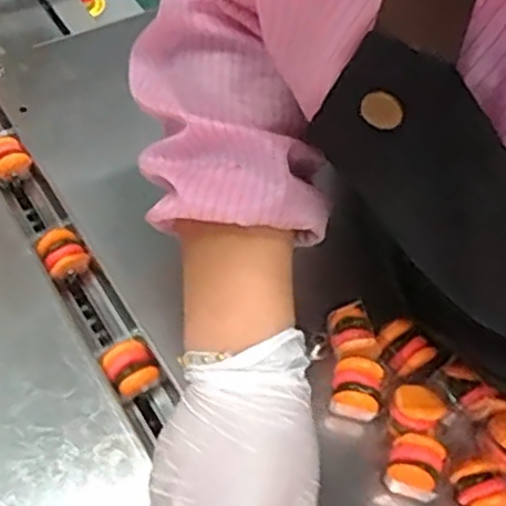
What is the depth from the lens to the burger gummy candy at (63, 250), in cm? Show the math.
Edges: (51, 228), (75, 275)
Actual size parallel to the image plane ≈ 3.8 cm
Size in the image = sqrt((75 - 51)^2 + (275 - 228)^2) = 53 px
Focal length ≈ 720 px
Distance from the camera = focal length * actual size / size in the image = 720 * 3.8 / 53 = 51.6 cm
